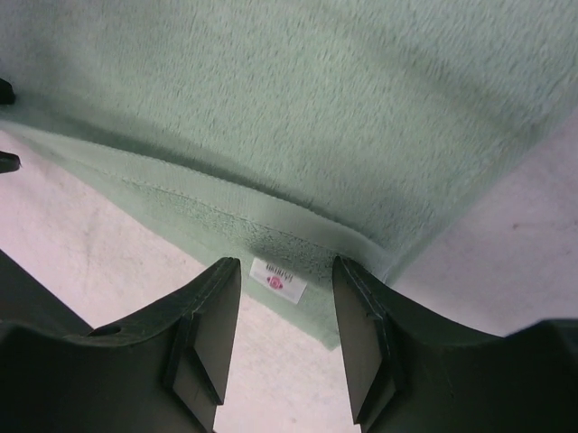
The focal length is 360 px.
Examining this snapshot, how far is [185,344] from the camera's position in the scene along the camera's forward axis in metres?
0.073

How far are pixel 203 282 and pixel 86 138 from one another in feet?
0.458

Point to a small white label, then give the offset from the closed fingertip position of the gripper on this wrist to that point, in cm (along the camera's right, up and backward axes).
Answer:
(276, 280), offset (-0.2, -1.5, -3.4)

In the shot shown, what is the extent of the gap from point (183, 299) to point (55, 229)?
221 millimetres

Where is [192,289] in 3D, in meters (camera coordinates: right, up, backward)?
(-0.027, -0.021, -0.101)

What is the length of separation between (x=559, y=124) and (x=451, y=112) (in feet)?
0.104

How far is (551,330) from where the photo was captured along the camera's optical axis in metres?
0.032

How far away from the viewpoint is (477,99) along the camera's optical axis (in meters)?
0.115

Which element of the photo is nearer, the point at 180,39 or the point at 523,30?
the point at 523,30

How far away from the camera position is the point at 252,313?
0.691 ft

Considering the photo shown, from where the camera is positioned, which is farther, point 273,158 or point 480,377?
point 273,158

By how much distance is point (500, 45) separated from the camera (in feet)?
0.350

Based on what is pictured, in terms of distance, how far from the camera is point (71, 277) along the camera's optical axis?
0.929 ft

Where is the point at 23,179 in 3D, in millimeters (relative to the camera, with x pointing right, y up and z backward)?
(-187, 25, -249)

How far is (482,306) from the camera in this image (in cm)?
14.8

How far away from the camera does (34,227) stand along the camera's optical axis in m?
0.273

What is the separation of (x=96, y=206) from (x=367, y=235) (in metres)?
0.175

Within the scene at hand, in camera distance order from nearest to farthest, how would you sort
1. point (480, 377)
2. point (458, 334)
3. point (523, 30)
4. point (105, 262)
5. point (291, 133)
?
point (480, 377), point (458, 334), point (523, 30), point (291, 133), point (105, 262)
